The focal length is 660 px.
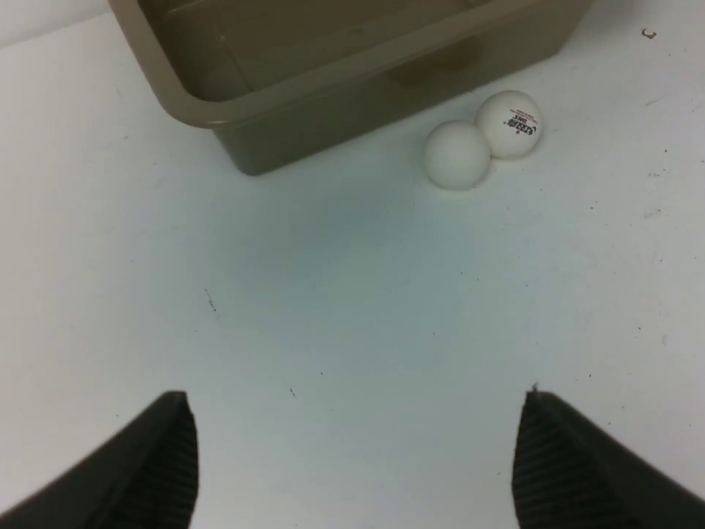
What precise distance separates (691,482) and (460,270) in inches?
6.14

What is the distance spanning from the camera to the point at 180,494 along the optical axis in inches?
4.17

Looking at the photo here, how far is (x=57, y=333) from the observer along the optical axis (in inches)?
14.34

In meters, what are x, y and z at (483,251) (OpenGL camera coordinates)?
(0.077, 0.008, -0.389)

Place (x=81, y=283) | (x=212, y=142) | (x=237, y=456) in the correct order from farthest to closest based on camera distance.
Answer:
1. (x=212, y=142)
2. (x=81, y=283)
3. (x=237, y=456)

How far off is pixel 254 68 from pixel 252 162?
0.105 m

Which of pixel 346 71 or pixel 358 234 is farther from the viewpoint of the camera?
pixel 358 234

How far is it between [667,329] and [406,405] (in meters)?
0.149

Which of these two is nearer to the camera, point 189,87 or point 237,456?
point 237,456

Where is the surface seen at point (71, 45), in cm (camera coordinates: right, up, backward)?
(-20.2, 15.8, -48.0)

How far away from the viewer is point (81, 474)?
8.5 cm

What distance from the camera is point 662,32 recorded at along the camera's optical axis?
0.480 meters

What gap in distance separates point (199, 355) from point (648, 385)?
0.238m

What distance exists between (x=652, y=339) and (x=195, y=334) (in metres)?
0.248

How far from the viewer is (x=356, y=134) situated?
1.384ft

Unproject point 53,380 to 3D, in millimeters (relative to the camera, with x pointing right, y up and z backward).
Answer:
(-159, -62, -351)

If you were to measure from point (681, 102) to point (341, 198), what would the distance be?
23.6 centimetres

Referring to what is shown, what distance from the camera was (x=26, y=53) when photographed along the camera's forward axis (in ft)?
1.560

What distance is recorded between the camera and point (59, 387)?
0.349 metres

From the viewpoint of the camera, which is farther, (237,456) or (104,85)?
(104,85)

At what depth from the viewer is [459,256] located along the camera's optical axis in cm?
38.8

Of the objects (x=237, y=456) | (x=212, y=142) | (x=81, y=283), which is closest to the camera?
(x=237, y=456)

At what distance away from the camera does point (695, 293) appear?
0.375 m
